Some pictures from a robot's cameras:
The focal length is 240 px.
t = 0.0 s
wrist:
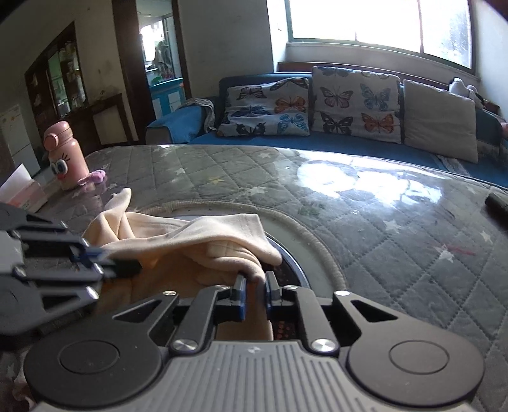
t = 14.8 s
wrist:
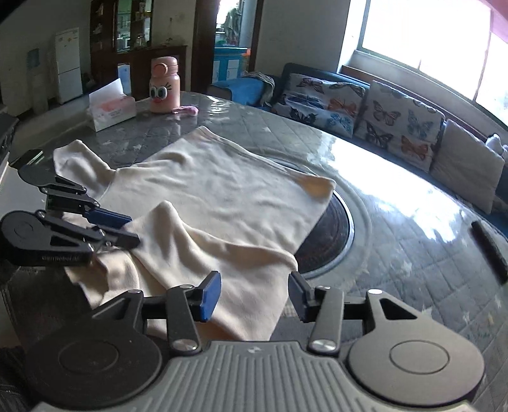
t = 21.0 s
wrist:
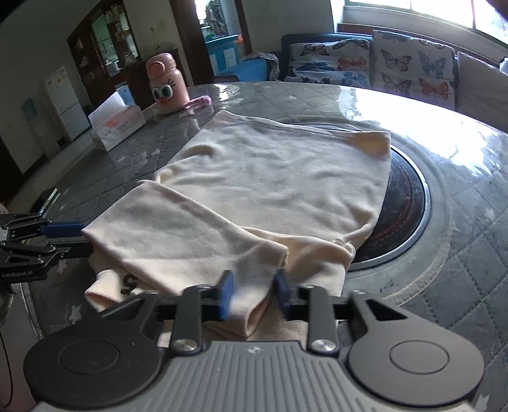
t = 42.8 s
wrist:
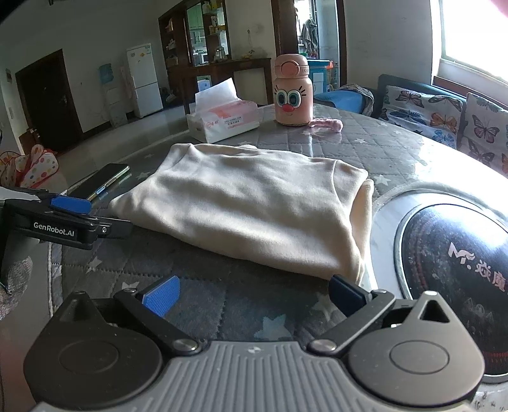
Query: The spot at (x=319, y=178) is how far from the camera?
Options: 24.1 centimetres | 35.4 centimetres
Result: 24.1 centimetres
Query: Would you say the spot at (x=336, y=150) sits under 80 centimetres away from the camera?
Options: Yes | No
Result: Yes
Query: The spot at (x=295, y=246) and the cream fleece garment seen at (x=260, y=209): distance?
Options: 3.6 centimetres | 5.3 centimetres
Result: 5.3 centimetres
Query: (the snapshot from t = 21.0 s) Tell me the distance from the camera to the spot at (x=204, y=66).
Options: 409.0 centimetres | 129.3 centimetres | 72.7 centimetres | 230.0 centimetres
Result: 230.0 centimetres
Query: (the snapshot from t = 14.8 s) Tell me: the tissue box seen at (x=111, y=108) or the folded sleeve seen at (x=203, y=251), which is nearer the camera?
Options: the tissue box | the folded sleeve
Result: the folded sleeve
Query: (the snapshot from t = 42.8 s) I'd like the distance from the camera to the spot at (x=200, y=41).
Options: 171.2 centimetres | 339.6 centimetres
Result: 339.6 centimetres
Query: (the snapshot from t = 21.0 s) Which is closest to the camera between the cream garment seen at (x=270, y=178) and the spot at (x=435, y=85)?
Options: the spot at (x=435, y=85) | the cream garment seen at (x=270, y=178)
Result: the cream garment seen at (x=270, y=178)
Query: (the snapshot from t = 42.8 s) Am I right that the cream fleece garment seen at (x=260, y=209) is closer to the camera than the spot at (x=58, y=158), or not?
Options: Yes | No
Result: Yes
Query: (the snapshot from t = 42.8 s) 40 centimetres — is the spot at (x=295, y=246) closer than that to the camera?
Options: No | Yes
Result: Yes
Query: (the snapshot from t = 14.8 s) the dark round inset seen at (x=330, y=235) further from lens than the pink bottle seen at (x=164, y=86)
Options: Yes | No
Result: No
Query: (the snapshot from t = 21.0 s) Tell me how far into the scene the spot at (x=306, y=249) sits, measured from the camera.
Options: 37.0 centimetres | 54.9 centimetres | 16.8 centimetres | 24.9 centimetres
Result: 16.8 centimetres
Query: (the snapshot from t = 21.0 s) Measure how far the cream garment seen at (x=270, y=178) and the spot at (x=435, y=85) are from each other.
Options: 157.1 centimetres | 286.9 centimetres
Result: 157.1 centimetres
